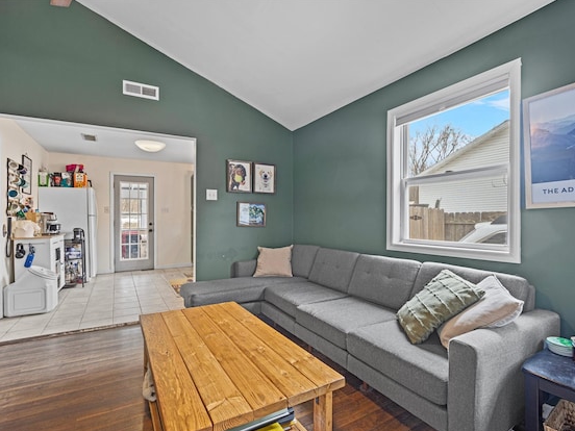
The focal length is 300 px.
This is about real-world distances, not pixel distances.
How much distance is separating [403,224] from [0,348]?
389cm

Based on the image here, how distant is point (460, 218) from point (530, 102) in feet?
3.00

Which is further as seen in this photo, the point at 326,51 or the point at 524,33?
the point at 326,51

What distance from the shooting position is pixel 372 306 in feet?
8.08

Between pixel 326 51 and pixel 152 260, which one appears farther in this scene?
pixel 152 260

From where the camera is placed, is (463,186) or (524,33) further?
(463,186)

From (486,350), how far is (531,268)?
918mm

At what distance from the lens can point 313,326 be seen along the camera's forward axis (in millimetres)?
2312

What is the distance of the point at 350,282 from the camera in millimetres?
2877

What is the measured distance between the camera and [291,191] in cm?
440

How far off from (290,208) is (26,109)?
3126 mm

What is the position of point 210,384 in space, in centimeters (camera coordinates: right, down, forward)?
(-32, 71, 122)

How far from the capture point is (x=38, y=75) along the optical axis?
112 inches

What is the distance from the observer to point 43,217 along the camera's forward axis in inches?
185

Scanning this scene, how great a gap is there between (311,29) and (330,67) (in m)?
0.46

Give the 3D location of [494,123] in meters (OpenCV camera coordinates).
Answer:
(1.53, -0.68, 2.24)

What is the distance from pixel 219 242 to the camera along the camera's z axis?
3.79 m

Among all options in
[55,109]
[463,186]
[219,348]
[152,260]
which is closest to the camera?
[219,348]

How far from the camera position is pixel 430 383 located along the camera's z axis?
1.47m

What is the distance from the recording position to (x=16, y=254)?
363 centimetres

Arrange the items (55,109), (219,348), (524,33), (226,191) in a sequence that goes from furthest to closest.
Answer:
(226,191), (55,109), (524,33), (219,348)

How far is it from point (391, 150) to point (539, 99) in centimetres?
118

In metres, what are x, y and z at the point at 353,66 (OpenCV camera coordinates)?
(0.63, -1.43, 2.88)
